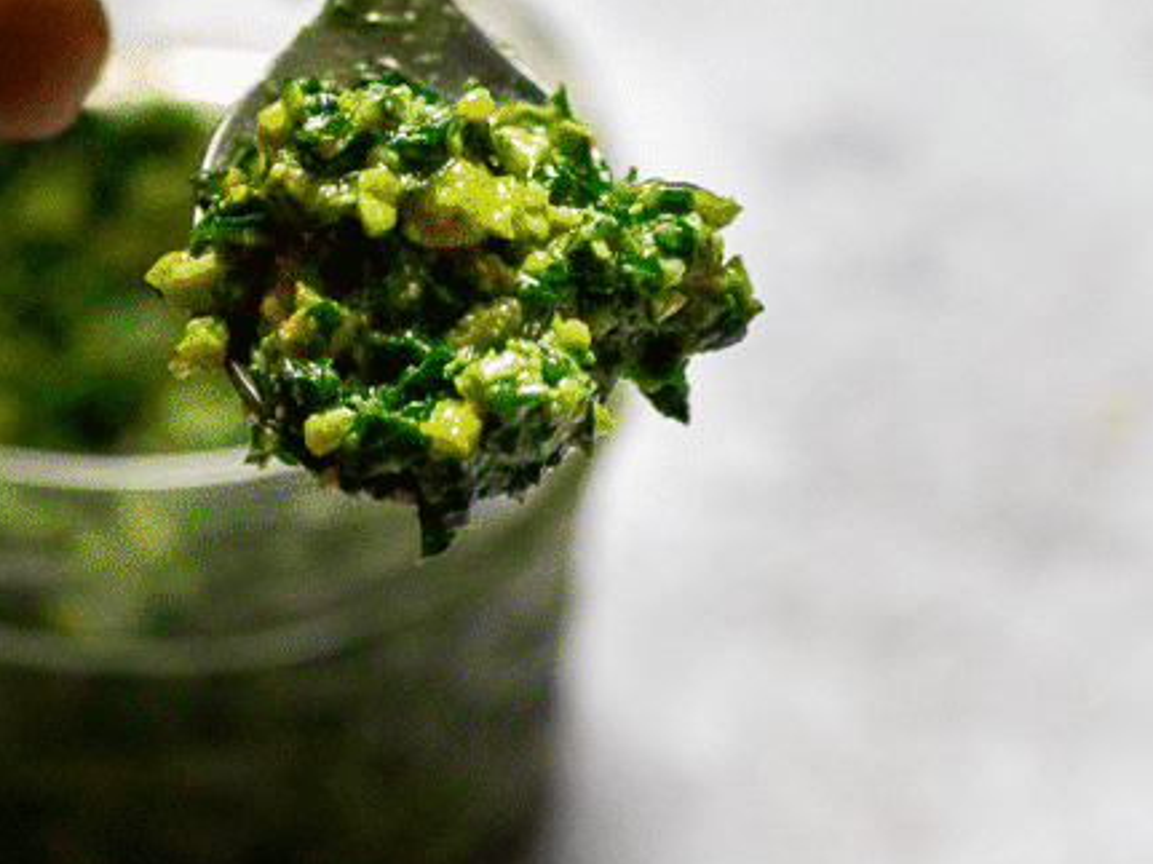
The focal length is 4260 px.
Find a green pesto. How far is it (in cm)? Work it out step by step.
Pixel: (445, 290)
Opposite edges: (156, 266), (758, 306)
Size in pixels = √((758 − 156)² + (306 − 266)²) = 603 px
True size ≈ 3.9 cm
Depth = focal length × true size / size in pixels = 4260 × 3.9 / 603 = 27.6 cm
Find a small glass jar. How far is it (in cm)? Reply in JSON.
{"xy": [156, 619], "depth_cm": 32.7}
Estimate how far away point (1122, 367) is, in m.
0.401
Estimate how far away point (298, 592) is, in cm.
32.8
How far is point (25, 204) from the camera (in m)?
0.346
